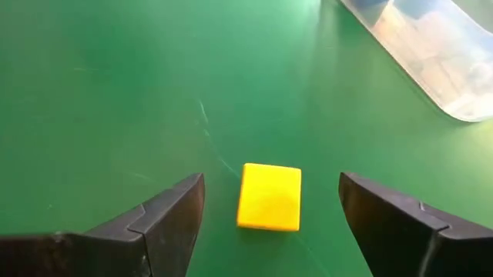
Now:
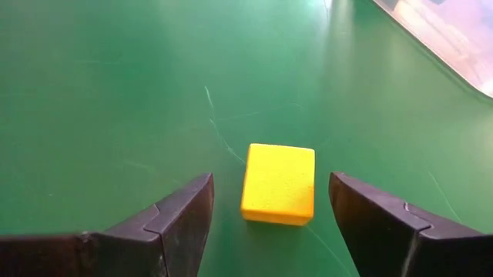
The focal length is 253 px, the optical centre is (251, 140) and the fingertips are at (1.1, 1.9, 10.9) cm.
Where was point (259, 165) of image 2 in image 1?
[253, 183]
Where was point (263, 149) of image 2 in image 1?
[257, 169]
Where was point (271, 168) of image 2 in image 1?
[263, 186]
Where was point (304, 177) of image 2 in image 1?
[292, 194]
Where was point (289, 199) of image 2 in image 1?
[278, 214]
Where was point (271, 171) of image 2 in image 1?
[263, 190]
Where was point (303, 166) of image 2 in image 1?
[291, 184]
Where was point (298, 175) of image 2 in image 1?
[286, 193]
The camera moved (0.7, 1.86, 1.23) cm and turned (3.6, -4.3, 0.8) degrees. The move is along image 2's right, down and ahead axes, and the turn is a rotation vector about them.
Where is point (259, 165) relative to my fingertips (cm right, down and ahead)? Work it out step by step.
Match in image 1: (253, 183)
Lens distortion: small
Corrected for the turn = (253, 183) rotated by (-3.6, 4.3, -0.8) degrees = (273, 200)
Parallax in y = 200 - 165 = 35 px
Pixels from centre = 200 - 140 = 60 px
Depth = (focal length * move down - pixels from centre * move ahead) / parallax = (253 * 1.86 - 60 * 1.23) / 35 = (470.58 - 73.8) / 35 = 396.78 / 35 = 11.3 cm
Right of the camera = (x - centre x) * depth / focal length = (259 - 251) * 11.3 / 253 = 0.4 cm
Down from the camera = (y - centre y) * depth / focal length = (165 - 140) * 11.3 / 253 = 1.1 cm
From the fingertips = (right, down, depth) - fingertips = (0.4, 1.1, 11.3) - (1.1, 1.9, 10.9) = (-0.7, -0.8, 0.4) cm
Between the fingers? maybe
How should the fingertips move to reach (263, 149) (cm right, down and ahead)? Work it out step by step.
Match in image 1: (257, 169)
Lens distortion: small
Corrected for the turn = (257, 169) rotated by (-3.6, 4.3, -0.8) degrees = (277, 185)
Parallax in y = 185 - 149 = 36 px
Pixels from centre = 185 - 140 = 45 px
Depth = (focal length * move down - pixels from centre * move ahead) / parallax = (253 * 1.86 - 45 * 1.23) / 36 = (470.58 - 55.35) / 36 = 415.23 / 36 = 11.5 cm
Right of the camera = (x - centre x) * depth / focal length = (263 - 251) * 11.5 / 253 = 0.5 cm
Down from the camera = (y - centre y) * depth / focal length = (149 - 140) * 11.5 / 253 = 0.4 cm
From the fingertips = (right, down, depth) - fingertips = (0.5, 0.4, 11.5) - (1.1, 1.9, 10.9) = (-0.6, -1.5, 0.6) cm
Between the fingers? maybe
